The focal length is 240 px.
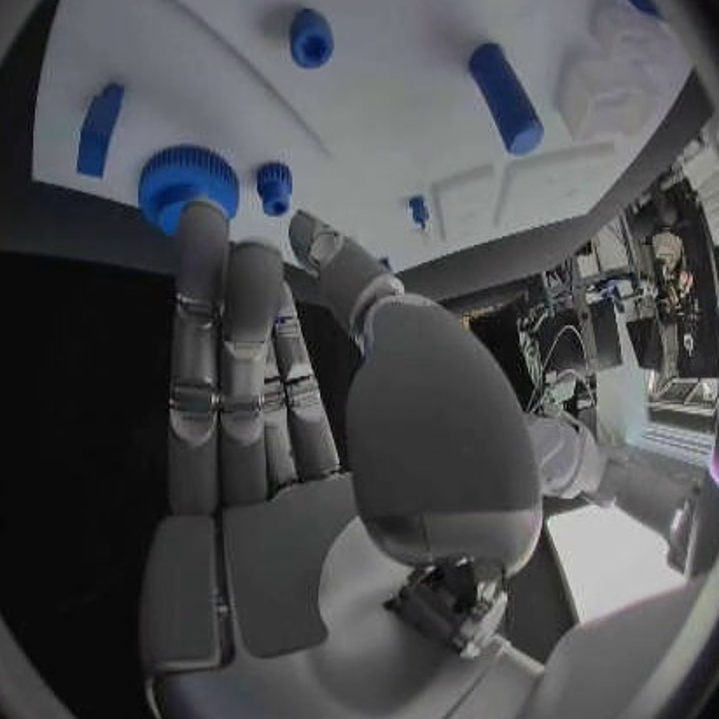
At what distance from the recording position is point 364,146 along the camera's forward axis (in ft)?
0.37

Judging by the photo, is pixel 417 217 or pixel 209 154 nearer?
pixel 209 154

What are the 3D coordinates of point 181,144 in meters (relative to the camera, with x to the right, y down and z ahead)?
(-0.087, -0.085, 0.076)

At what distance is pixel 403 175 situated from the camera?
0.479ft

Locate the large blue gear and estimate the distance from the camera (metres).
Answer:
(188, 188), 0.088 metres

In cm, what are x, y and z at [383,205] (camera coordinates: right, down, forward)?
(2.2, -10.2, 17.9)

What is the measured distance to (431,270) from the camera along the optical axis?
0.39 metres

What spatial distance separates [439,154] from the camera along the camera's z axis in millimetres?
126

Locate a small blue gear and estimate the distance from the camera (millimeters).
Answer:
(277, 184), 112 millimeters

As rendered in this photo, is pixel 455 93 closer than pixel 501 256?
Yes

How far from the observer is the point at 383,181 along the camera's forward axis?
5.85 inches

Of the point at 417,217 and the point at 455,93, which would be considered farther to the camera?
the point at 417,217

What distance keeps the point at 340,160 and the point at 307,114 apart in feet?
0.13

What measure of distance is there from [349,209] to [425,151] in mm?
73

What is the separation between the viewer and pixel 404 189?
0.16m

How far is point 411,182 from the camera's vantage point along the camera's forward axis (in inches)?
6.08

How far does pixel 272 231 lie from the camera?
177 mm

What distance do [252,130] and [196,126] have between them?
2.8cm

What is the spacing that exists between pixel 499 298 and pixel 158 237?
158.8 cm
